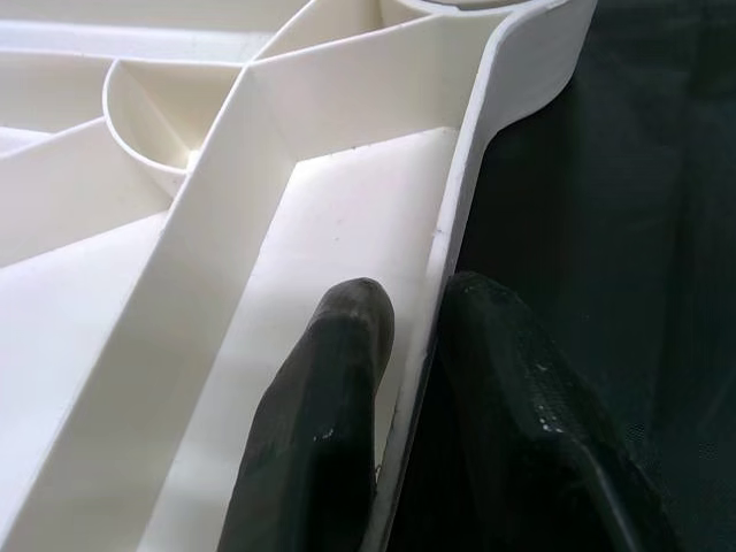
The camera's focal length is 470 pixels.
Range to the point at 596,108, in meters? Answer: approximately 0.140 meters
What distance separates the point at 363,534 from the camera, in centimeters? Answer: approximately 6.4 centimeters
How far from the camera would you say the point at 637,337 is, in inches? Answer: approximately 4.1 inches
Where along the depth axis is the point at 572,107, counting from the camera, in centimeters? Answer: approximately 14.2 centimeters
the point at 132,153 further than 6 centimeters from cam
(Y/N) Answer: Y
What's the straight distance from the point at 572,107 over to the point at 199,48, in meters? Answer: approximately 0.145 meters
